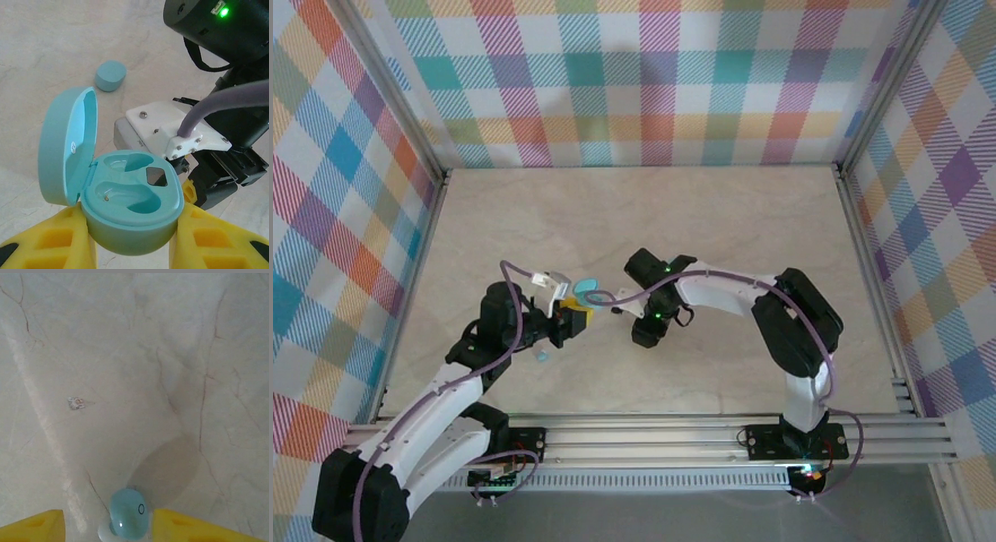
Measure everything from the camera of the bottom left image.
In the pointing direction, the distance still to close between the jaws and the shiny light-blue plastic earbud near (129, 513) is 0.8 cm.
